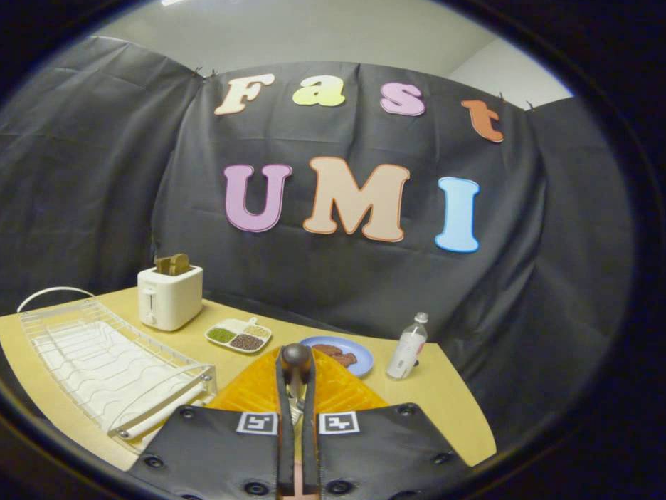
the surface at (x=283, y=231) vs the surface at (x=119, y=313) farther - The surface at (x=283, y=231).
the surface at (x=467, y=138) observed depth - 0.738 meters.
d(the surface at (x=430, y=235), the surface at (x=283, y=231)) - 0.530 meters.
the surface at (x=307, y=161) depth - 0.812 meters.
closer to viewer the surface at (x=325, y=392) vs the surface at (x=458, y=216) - The surface at (x=325, y=392).
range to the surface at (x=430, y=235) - 0.772 meters.
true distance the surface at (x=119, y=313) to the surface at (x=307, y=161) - 0.893 meters.
